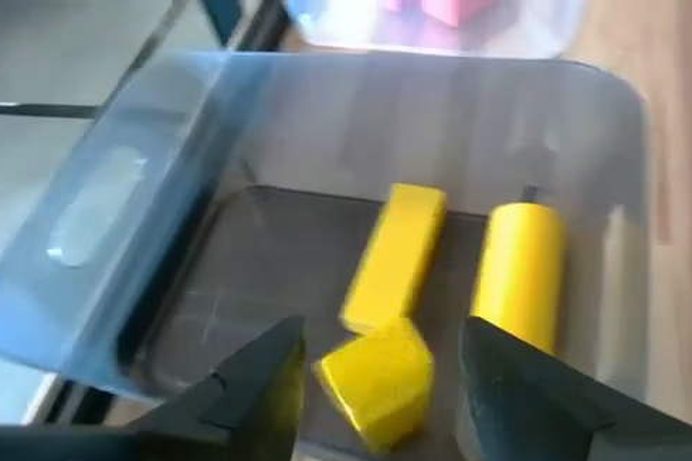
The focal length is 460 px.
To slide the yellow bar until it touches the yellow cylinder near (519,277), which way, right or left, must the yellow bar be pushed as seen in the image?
right
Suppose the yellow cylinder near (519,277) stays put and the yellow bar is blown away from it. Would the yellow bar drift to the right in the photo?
no
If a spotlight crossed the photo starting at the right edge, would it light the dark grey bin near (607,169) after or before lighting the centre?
before
